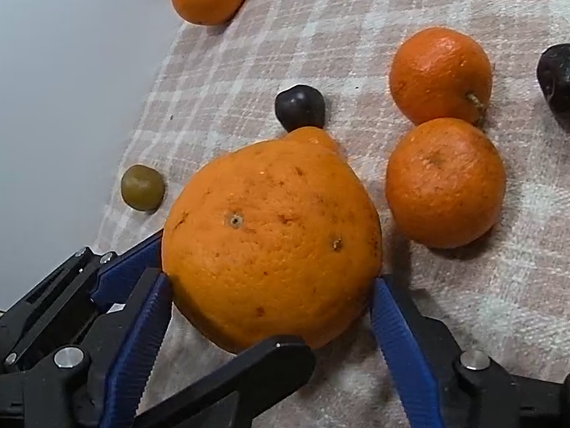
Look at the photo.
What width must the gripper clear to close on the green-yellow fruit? ~3.5 centimeters
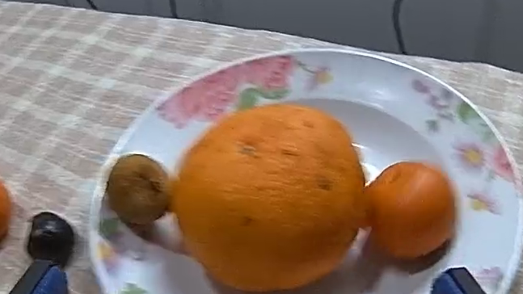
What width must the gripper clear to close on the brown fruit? ~2.9 centimeters
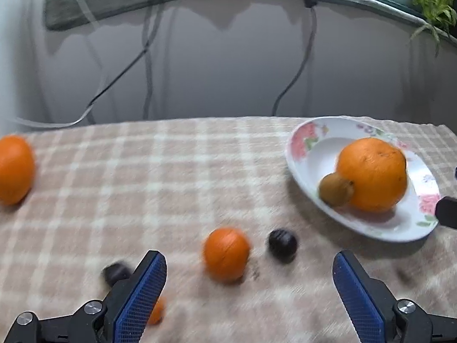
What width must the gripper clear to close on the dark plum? ~2.5 centimeters
